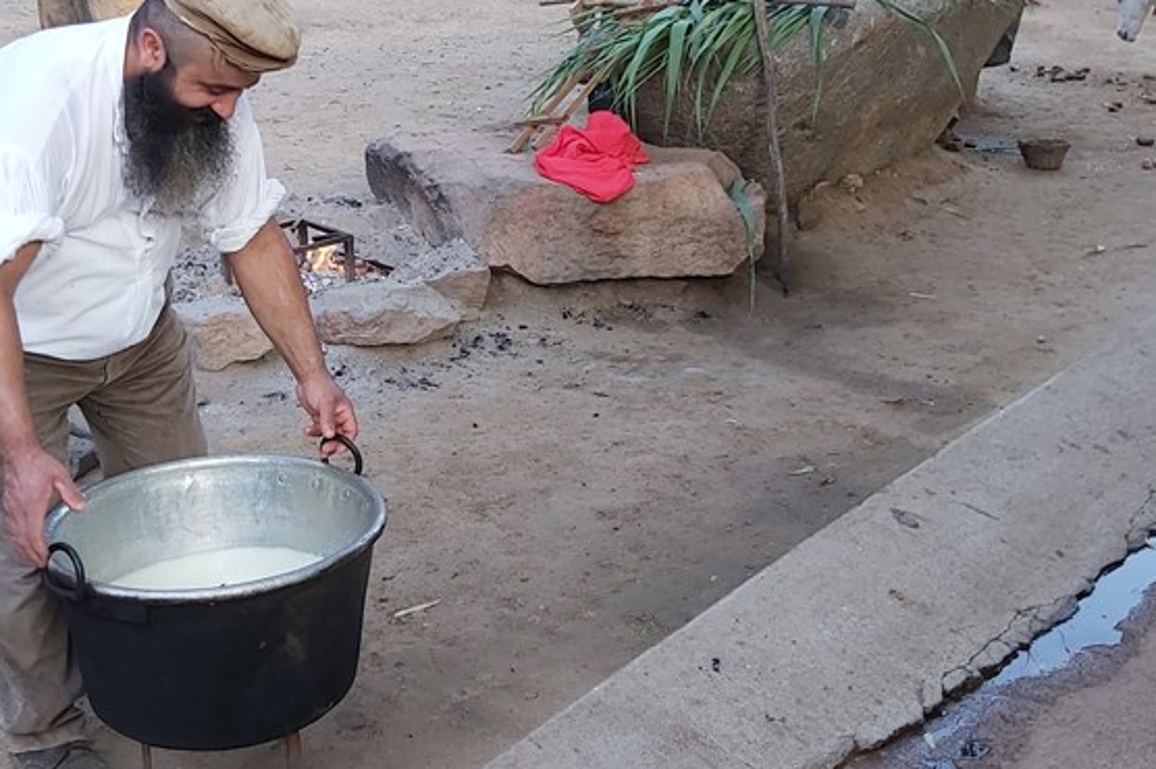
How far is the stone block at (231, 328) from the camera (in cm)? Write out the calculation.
Opposite edges: (211, 295), (236, 366)
Real span ≈ 22.7 cm
Apparent span = sqrt((236 - 211)^2 + (366 - 295)^2) = 75 px
Focal length ≈ 1500 px
Depth = focal length * real span / apparent span = 1500 * 22.7 / 75 = 454.0 cm
